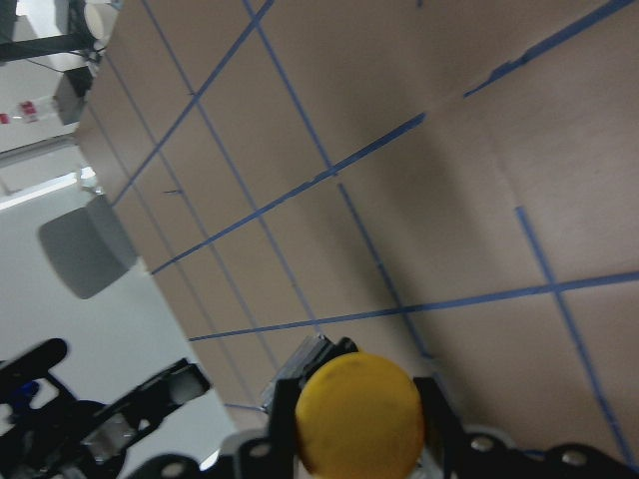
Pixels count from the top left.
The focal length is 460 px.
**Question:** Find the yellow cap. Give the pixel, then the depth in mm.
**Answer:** (359, 413), 133 millimetres

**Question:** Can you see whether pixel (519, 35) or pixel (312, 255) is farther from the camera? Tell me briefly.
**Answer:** Pixel (312, 255) lies farther out.

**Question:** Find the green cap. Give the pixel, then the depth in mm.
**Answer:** This image doesn't seem to have a green cap in it.

